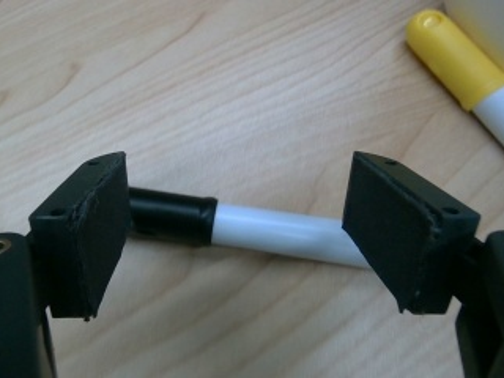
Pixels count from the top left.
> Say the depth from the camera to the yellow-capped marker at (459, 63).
13.6 cm
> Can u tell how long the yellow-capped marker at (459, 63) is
4.4 cm
